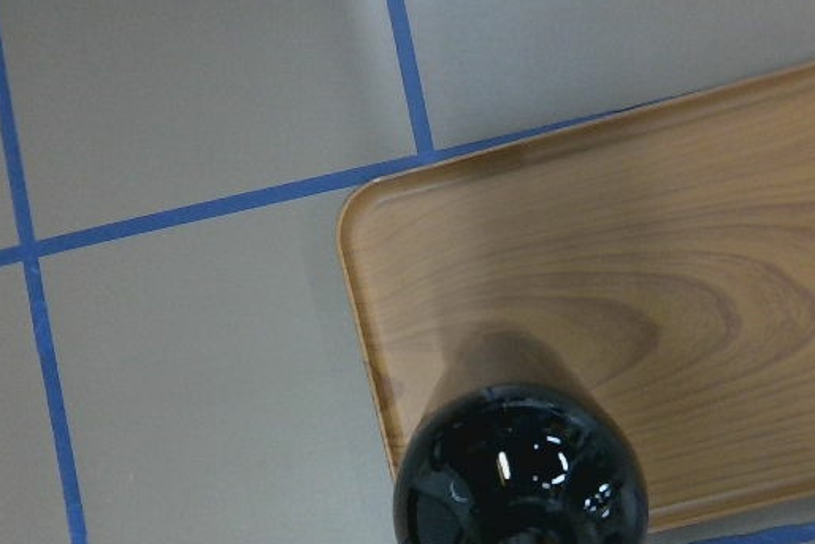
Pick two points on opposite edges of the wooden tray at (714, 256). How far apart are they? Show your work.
Actual span ≈ 22.6 cm
Edges: (601, 120), (705, 518)
Apparent span = √((705 − 601)² + (518 − 120)²) = 411 px
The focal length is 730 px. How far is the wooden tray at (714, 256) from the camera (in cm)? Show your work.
Distance = focal length × actual span / apparent span = 730 × 22.6 / 411 = 40.1 cm
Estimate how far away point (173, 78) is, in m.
0.43
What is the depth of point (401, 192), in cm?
41.5
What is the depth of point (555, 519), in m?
0.18
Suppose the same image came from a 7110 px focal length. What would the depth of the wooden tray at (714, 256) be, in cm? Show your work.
Distance = focal length × actual span / apparent span = 7110 × 22.6 / 411 = 391.0 cm
